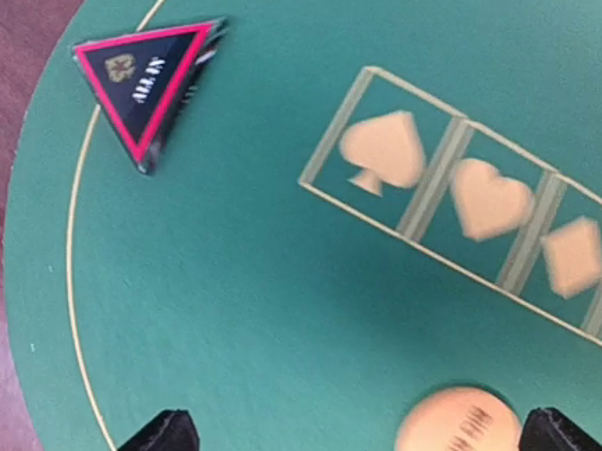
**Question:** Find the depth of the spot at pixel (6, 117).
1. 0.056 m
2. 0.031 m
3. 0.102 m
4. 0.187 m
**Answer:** 4. 0.187 m

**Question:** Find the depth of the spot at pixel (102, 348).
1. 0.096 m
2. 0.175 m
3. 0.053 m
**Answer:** 2. 0.175 m

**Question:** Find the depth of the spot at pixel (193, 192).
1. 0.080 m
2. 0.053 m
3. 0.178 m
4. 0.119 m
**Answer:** 3. 0.178 m

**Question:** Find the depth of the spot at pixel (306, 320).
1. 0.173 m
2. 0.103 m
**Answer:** 1. 0.173 m

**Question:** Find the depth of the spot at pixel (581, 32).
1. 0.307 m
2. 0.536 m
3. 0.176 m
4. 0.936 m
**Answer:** 3. 0.176 m

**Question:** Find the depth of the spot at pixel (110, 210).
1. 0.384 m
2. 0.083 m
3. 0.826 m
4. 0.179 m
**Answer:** 4. 0.179 m

